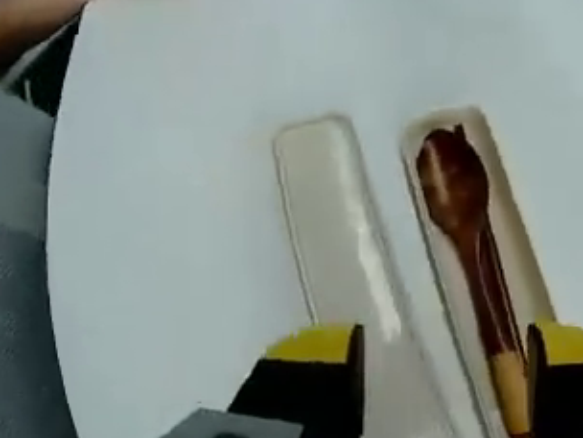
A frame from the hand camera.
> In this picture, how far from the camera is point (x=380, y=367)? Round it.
21 cm.
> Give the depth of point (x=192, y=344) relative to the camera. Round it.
23 cm.
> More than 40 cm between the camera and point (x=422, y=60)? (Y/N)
N.
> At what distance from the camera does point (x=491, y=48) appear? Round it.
25 cm.
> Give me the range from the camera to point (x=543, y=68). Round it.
24 cm.
